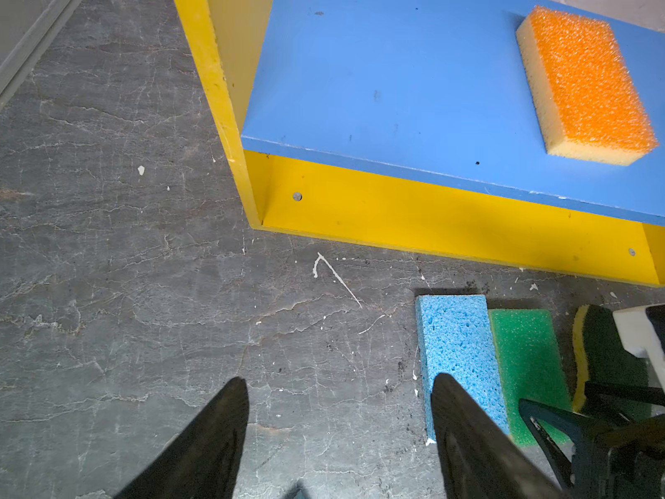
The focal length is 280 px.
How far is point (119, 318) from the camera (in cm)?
24.6
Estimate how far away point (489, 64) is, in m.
0.218
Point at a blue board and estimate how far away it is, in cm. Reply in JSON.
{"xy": [392, 89], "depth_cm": 19.2}
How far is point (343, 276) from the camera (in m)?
0.292
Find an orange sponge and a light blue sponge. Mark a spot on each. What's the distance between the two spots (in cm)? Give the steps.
Orange sponge: pixel (595, 123), depth ≈ 18.6 cm
Light blue sponge: pixel (456, 344), depth ≈ 27.6 cm
Gap in the image plane ≈ 17.8 cm
Depth gap = 27.6 − 18.6 = 9.0 cm
Distance = √(gap in the image plane² + depth gap²) = √(17.8² + 9.0²) = 19.9 cm
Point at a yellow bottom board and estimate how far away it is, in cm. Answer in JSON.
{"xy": [354, 206], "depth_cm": 30.7}
